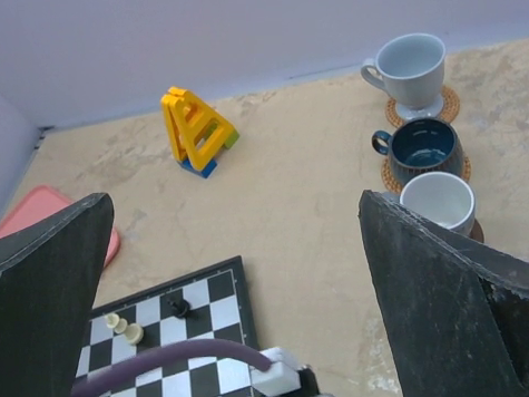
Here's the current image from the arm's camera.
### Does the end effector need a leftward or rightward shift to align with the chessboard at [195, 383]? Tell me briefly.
My answer: left.

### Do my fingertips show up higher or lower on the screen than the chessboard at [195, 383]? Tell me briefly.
In the photo, the fingertips appear higher than the chessboard at [195, 383].

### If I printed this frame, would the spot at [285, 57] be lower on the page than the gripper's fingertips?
No.

